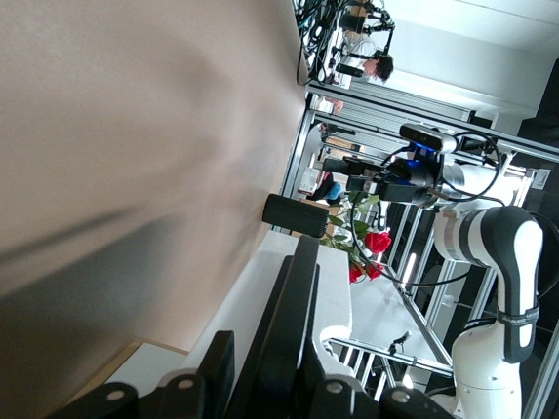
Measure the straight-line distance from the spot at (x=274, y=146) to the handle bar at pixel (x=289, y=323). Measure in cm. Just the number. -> 93.8
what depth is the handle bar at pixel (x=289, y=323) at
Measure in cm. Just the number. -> 15.1
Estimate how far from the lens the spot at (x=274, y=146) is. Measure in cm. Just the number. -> 106.2
